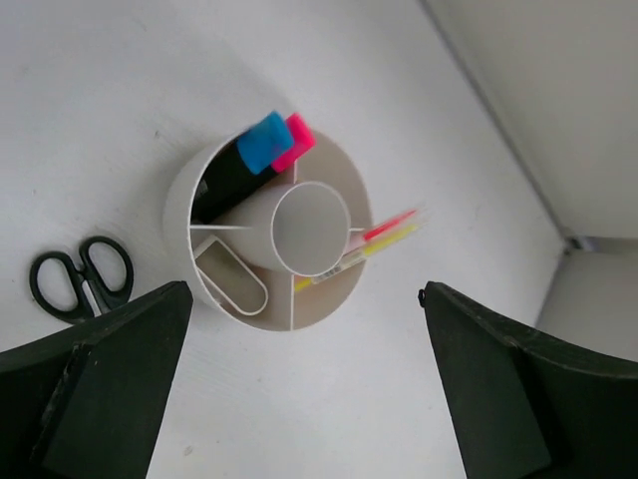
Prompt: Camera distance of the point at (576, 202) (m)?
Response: 0.650 metres

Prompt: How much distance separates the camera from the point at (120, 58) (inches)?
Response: 11.2 inches

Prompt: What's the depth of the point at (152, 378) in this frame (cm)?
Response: 11.5 centimetres

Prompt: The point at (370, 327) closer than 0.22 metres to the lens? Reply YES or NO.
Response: NO

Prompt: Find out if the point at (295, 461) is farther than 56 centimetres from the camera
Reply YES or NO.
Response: NO

